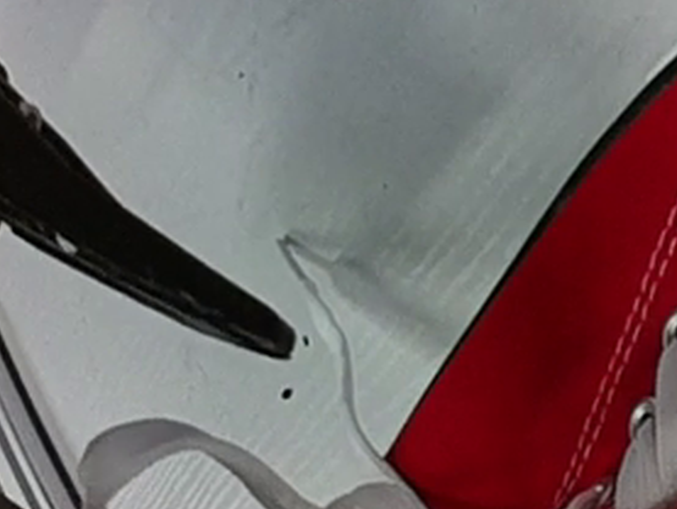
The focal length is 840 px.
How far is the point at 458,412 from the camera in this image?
0.156 metres

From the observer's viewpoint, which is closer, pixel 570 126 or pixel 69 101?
pixel 570 126

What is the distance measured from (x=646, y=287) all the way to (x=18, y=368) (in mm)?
297

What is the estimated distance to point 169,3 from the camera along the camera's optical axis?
25.1 cm

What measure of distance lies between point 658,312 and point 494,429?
0.040 m

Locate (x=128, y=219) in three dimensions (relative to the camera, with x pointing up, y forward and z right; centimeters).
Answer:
(0.4, 10.2, -2.6)

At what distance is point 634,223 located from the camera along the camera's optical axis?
0.129m

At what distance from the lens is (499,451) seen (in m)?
0.150

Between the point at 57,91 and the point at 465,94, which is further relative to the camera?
the point at 57,91

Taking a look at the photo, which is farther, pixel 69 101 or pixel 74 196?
pixel 69 101

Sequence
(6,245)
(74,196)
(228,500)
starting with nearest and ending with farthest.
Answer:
(74,196) → (228,500) → (6,245)

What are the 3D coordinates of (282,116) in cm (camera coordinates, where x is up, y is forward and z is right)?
(3.6, 22.2, -1.5)

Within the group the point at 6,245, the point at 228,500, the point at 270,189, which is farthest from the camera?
the point at 6,245

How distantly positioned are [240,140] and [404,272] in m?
0.066

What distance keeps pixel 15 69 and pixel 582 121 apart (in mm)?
251

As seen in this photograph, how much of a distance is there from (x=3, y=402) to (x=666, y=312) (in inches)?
11.88

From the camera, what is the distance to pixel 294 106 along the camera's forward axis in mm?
218

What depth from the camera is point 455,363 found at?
0.512ft

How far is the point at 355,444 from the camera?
0.714 ft

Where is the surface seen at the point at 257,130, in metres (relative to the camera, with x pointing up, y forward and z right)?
(0.033, 0.229, -0.022)

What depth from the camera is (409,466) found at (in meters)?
0.164

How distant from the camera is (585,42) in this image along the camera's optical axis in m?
0.161

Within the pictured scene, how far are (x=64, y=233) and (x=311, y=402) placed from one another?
0.135m
